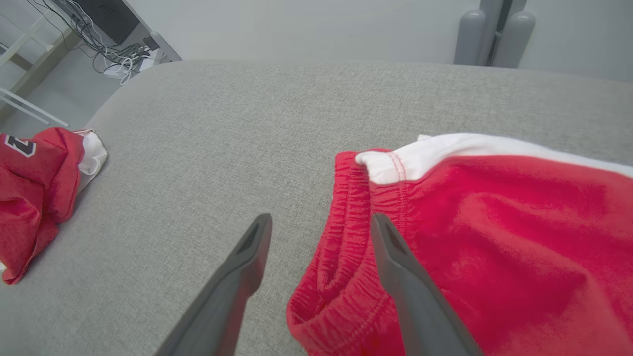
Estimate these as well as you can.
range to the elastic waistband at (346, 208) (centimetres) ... 13.2
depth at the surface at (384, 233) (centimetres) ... 9.4
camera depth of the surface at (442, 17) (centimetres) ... 41.6
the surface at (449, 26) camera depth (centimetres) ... 42.3
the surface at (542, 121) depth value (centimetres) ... 15.5
